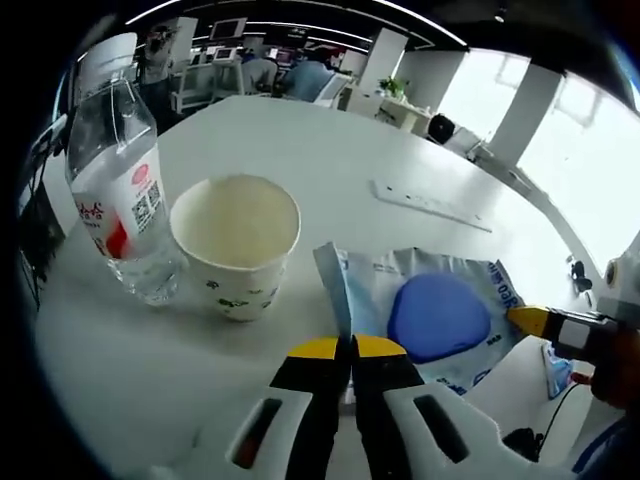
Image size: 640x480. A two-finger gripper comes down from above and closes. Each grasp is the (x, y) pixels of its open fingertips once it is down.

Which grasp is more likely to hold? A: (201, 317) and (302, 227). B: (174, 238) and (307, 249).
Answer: A

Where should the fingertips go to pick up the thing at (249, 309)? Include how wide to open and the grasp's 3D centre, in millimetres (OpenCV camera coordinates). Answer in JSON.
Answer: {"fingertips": [[174, 281], [308, 258]], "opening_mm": 82, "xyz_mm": [-55, 13, 108]}

